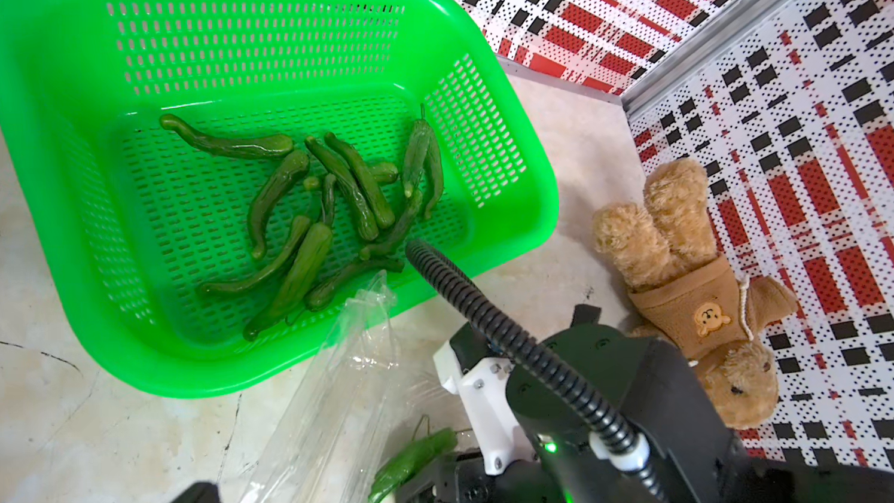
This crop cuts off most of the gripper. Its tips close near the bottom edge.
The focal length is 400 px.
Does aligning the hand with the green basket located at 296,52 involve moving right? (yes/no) No
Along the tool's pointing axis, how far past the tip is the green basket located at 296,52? 13.8 in
